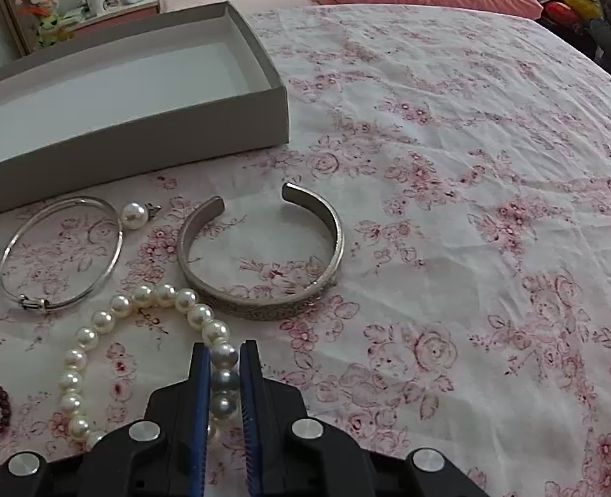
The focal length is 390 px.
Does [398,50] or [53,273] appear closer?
[53,273]

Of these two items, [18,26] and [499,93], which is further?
[18,26]

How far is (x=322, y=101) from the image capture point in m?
0.236

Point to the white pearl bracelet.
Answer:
[124, 351]

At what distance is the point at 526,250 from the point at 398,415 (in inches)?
3.85

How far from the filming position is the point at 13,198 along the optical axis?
0.562 feet

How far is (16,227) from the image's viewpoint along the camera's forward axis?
169 millimetres

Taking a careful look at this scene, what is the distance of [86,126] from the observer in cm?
22.8

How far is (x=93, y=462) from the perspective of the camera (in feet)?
0.193

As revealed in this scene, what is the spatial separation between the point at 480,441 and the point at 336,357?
0.194 ft

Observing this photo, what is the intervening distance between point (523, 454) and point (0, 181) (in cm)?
26.4

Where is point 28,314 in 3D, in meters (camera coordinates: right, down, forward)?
(-0.117, 0.029, 0.136)

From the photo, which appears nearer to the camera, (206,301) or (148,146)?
(206,301)

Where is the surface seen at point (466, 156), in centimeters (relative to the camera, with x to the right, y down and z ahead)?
(9.1, -5.0, 20.2)

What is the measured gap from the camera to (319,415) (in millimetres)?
117

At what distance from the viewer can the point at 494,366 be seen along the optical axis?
126 millimetres

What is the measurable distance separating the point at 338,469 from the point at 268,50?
30.9 centimetres

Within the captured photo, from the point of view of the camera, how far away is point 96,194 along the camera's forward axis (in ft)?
0.602
